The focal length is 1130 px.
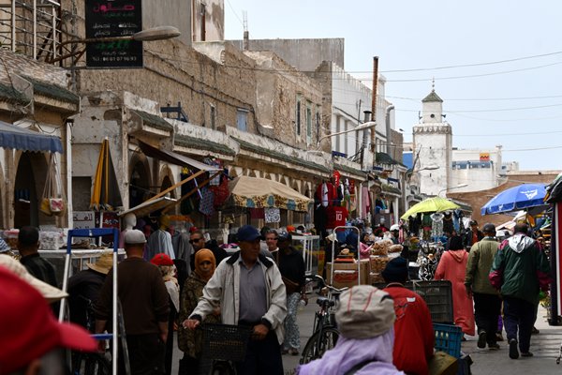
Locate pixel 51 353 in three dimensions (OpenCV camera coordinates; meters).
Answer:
(-0.46, 0.34, 2.28)

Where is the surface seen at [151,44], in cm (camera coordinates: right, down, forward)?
(-300, -330, 2611)

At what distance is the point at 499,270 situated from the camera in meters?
13.3

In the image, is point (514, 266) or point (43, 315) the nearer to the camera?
point (43, 315)

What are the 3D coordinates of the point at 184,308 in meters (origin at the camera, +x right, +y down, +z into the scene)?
(-0.84, 1.06, 9.85)

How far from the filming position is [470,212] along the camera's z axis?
250 ft

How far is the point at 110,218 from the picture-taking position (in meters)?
17.9

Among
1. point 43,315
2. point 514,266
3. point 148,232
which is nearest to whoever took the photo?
point 43,315

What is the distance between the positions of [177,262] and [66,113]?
3.98 meters

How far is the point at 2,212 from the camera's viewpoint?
14.9 meters

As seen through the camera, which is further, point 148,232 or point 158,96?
point 158,96

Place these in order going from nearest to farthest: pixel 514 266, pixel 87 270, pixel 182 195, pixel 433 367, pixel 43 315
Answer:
1. pixel 43 315
2. pixel 433 367
3. pixel 87 270
4. pixel 514 266
5. pixel 182 195

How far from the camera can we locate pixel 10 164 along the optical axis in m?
15.1

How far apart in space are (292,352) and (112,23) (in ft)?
23.1

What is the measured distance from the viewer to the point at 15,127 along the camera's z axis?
10.5m

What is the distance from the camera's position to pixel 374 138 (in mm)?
57000

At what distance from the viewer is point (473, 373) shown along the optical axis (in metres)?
11.8

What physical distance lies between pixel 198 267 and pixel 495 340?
5572 millimetres

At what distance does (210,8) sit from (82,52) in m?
24.2

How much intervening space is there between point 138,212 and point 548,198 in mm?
6579

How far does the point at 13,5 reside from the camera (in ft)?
50.0

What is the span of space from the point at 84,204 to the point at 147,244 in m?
2.28

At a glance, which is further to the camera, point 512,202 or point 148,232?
point 512,202
